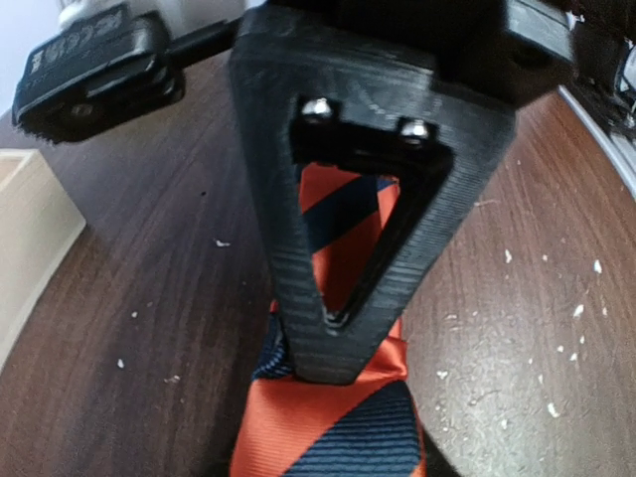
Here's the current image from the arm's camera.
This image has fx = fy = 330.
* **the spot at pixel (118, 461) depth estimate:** 8.5 centimeters.
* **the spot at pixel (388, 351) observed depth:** 8.5 centimeters.
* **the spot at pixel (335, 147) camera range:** 7.4 centimeters.
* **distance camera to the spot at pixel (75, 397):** 9.8 centimeters.
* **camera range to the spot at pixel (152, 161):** 18.3 centimeters.
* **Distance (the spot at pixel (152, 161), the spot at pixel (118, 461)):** 16.5 centimeters.
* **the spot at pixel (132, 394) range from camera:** 10.1 centimeters.
